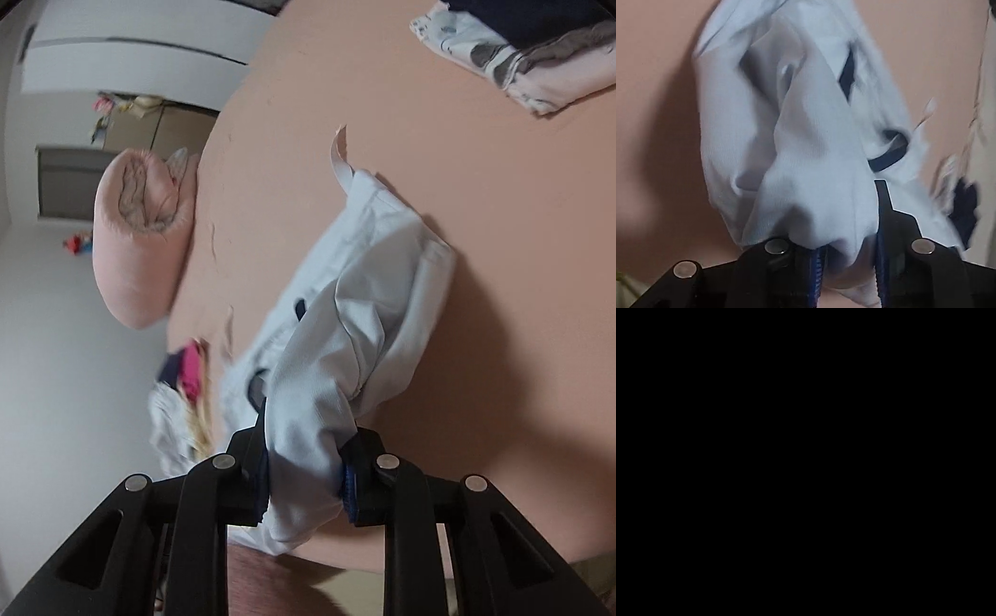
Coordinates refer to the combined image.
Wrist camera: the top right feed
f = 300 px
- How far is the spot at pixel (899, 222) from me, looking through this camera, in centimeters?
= 9.6
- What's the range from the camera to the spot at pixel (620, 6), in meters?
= 0.119
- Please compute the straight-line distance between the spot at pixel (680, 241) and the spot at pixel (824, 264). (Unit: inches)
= 4.5
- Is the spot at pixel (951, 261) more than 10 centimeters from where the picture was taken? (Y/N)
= N
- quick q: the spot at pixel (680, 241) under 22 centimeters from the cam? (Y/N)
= Y
